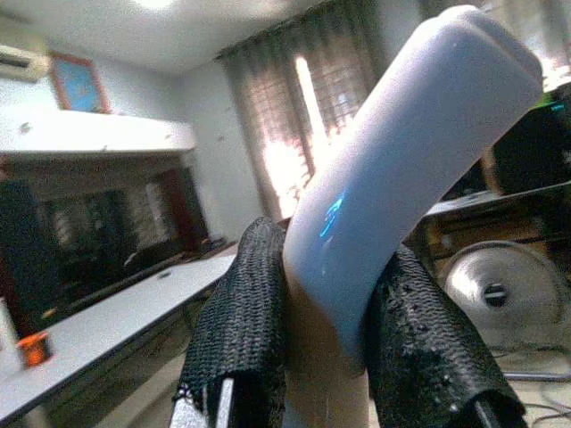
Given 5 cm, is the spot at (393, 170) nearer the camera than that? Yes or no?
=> no
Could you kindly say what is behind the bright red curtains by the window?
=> The curtains are greyish, not bright red.
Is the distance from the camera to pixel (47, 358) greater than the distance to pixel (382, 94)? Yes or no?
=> yes
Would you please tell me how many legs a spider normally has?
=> A spider normally has eight legs.
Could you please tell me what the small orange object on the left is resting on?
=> The long white tabletop
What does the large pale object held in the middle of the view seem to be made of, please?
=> It seems to be made of smooth, glossy plastic.
